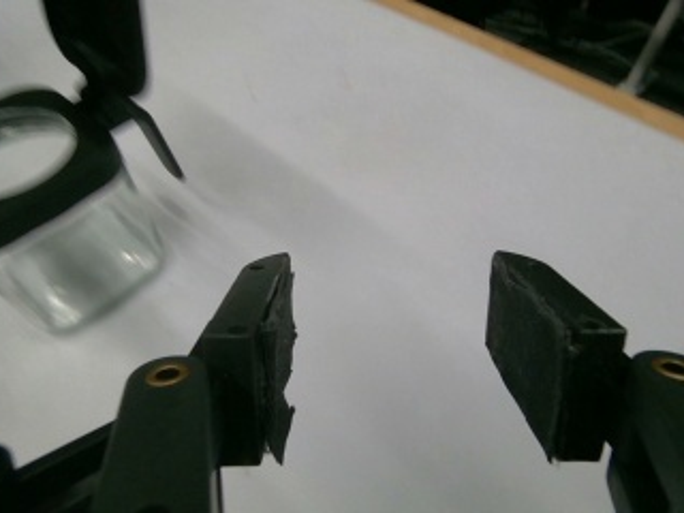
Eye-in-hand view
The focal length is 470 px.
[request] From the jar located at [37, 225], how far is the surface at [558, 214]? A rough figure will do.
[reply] approximately 28 cm
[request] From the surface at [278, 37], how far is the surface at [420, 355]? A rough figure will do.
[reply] approximately 31 cm
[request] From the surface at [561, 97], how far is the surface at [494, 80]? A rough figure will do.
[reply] approximately 5 cm
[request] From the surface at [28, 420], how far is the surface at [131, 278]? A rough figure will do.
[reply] approximately 8 cm
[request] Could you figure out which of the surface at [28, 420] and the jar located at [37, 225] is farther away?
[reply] the surface at [28, 420]
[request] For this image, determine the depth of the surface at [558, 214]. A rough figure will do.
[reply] approximately 29 cm
